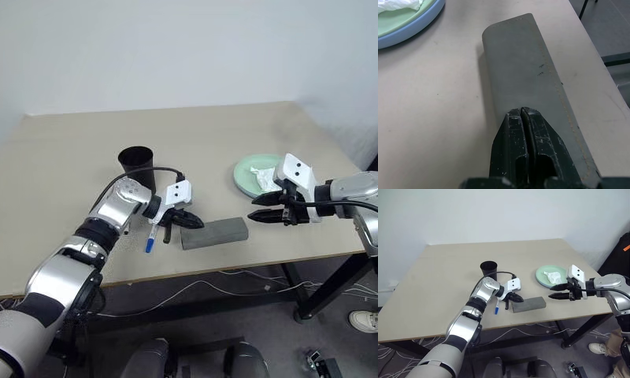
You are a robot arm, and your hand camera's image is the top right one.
Can you measure the spot at (x=604, y=160) to the blue plate seen at (x=417, y=27) (inches)? Answer: 8.7 inches
What's the as-the-crow-flies distance from the spot at (x=430, y=31) to the spot at (x=399, y=11) (inches)? Answer: 2.0 inches
How much further from the lens than the spot at (x=604, y=160) is the spot at (x=572, y=42) (inches)? Answer: 1.8 inches
Need depth of the blue plate seen at (x=417, y=27) from the camera. Use inches. Answer: 6.8 inches
